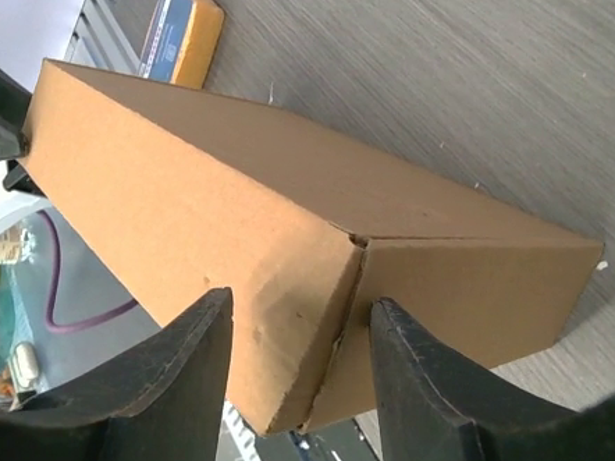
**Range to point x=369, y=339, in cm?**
Roughly 13.8 cm.

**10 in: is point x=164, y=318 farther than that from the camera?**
No.

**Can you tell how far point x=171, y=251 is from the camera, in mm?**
Roughly 195 mm.

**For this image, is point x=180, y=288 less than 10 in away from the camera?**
Yes.

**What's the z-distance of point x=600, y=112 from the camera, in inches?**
Roughly 10.6 in.

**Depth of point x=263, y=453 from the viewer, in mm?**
Roughly 437 mm.

